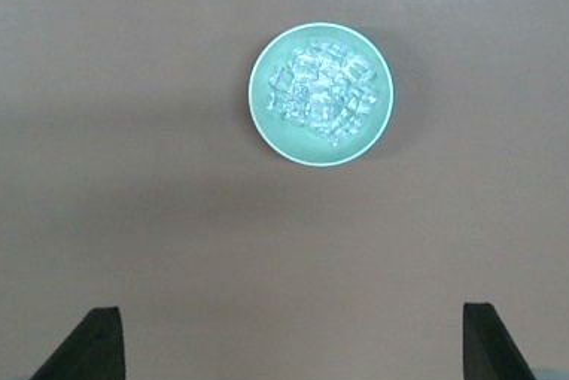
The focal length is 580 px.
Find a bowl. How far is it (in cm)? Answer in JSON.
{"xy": [292, 140], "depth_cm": 56.7}
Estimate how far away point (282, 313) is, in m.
0.623
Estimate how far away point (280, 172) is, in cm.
60.1
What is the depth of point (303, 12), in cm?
57.9
